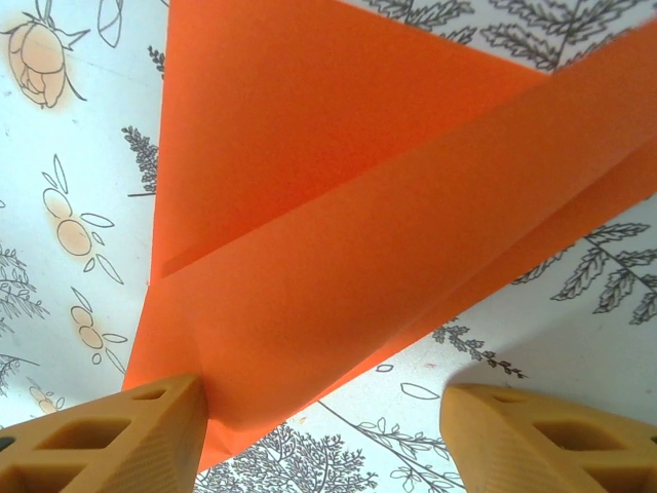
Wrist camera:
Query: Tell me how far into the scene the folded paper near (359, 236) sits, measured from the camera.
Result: approx. 0.07m
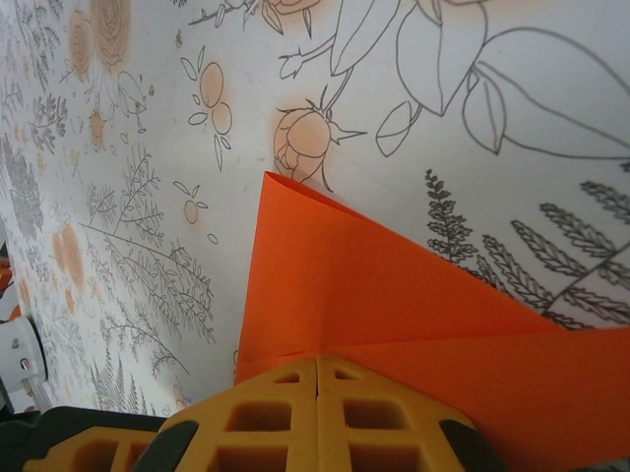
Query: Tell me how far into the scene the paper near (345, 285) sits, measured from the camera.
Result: approx. 0.08m
